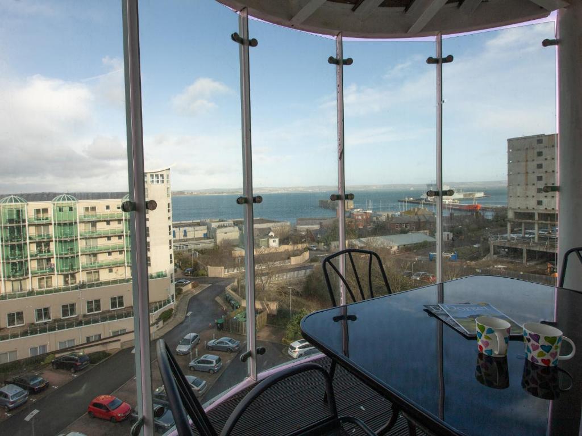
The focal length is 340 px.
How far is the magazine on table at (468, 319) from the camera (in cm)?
138.4
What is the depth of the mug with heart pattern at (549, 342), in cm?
97.4
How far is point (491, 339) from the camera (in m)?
1.046
